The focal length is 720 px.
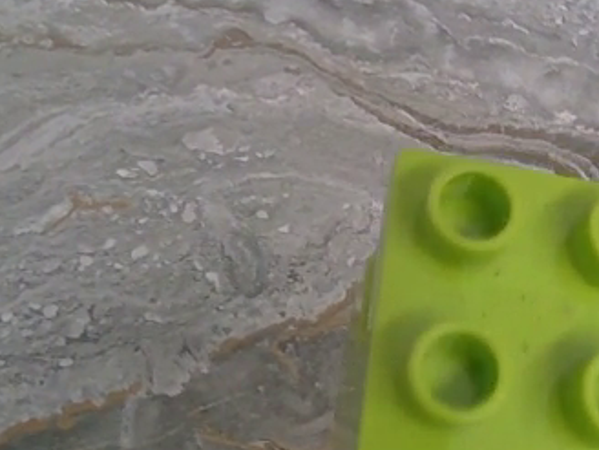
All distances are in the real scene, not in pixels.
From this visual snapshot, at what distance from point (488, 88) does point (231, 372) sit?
0.110 m

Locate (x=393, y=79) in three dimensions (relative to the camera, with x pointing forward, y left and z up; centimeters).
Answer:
(21.0, -2.7, 4.1)

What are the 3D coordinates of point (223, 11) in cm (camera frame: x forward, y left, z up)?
(21.8, 2.1, 6.0)

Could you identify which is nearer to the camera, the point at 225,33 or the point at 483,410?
the point at 483,410

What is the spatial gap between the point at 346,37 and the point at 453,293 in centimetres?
15.7

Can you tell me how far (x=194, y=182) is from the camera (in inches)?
7.65

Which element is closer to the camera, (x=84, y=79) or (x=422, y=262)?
(x=422, y=262)

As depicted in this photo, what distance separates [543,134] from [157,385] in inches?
4.93

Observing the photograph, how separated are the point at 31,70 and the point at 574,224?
0.565 ft

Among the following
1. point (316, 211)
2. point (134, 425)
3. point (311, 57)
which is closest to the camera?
point (134, 425)

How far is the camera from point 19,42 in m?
0.211

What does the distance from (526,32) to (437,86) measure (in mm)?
37

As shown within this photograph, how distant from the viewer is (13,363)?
174 mm

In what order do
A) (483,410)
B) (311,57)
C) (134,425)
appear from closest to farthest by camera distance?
(483,410) → (134,425) → (311,57)

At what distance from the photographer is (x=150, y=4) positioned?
0.715 feet

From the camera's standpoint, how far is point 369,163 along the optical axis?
19.7cm

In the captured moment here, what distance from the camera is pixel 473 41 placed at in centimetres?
21.6

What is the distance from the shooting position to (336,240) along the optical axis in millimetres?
188

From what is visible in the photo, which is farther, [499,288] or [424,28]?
[424,28]

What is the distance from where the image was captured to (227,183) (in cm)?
19.4

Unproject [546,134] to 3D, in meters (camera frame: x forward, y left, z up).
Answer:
(0.203, -0.071, 0.026)

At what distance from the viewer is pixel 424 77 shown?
210mm

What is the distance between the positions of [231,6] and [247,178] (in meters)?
0.056
